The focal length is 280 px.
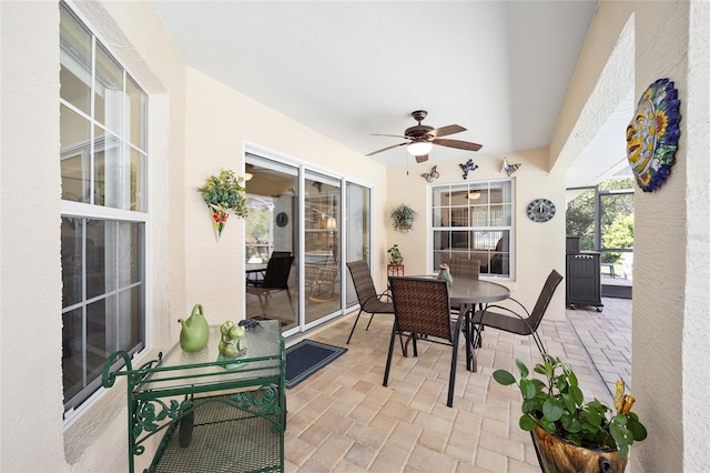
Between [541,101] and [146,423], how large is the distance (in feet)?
12.8

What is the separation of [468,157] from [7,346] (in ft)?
17.3

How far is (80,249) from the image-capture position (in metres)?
1.24

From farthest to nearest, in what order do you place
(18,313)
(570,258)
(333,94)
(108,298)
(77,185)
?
(570,258), (333,94), (108,298), (77,185), (18,313)

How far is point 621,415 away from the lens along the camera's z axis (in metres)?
0.90

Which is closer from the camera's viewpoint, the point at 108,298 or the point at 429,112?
the point at 108,298

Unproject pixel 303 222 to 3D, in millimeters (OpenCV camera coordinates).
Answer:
(-663, -178, 3604)

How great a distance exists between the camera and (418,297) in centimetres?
233

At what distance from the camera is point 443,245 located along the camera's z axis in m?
5.30

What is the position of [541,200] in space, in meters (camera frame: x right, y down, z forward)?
(2.91, -0.56, 4.36)

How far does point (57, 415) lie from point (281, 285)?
8.54 feet

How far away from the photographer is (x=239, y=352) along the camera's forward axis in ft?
4.84

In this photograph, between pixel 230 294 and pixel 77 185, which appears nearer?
pixel 77 185

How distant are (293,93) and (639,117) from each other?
2.52m

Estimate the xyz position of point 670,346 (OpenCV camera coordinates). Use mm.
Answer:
(948, 332, 842)

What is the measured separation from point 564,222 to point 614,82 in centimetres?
301

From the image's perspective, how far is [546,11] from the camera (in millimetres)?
1707

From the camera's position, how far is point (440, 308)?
2.24 meters

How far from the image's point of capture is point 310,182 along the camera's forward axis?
3.75m

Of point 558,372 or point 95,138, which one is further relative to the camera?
point 558,372

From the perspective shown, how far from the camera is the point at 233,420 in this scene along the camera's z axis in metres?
1.79

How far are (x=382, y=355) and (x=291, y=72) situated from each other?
2.84 metres

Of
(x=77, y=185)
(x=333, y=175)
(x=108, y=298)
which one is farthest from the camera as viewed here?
(x=333, y=175)
